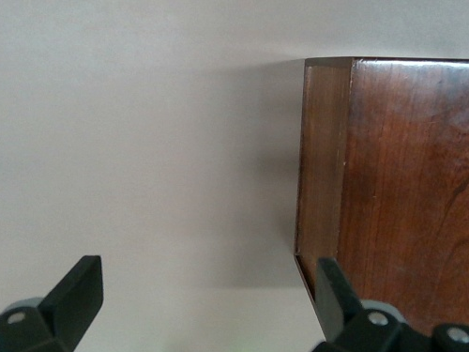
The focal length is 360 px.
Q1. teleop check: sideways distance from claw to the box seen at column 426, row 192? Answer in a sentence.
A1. Measured sideways from the fingers, the position of the box seen at column 426, row 192 is 229 millimeters right.

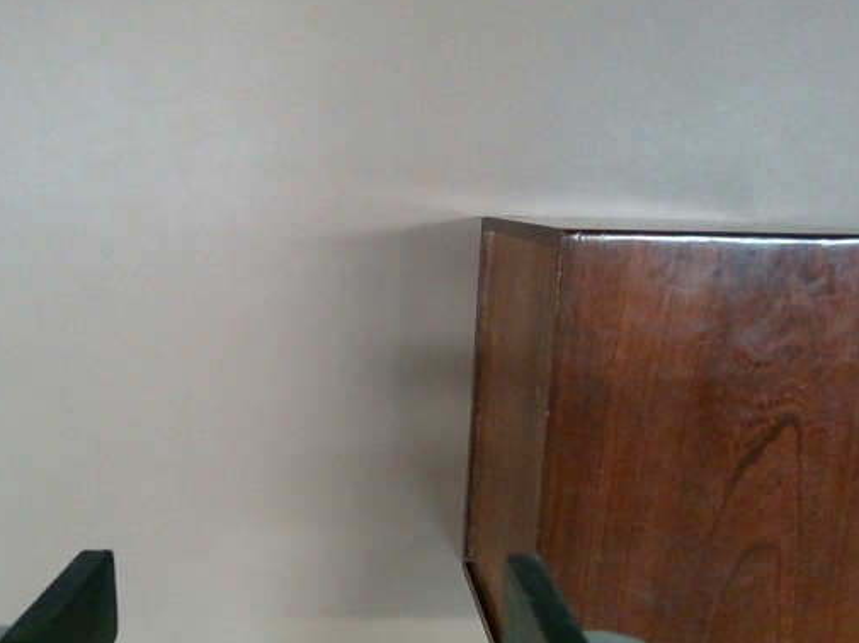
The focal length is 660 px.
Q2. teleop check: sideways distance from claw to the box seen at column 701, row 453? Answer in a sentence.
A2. Measured sideways from the fingers, the position of the box seen at column 701, row 453 is 235 millimeters right.

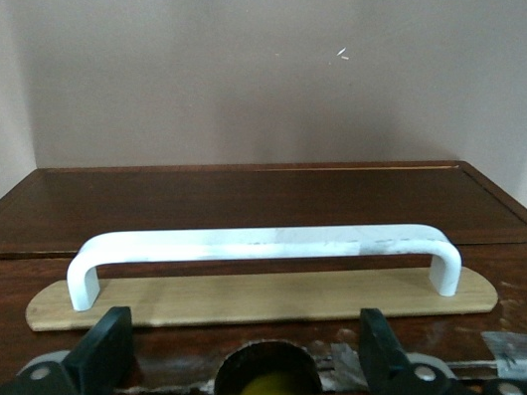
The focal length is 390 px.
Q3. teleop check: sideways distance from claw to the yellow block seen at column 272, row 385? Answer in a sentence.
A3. Measured sideways from the fingers, the position of the yellow block seen at column 272, row 385 is 11 millimeters right.

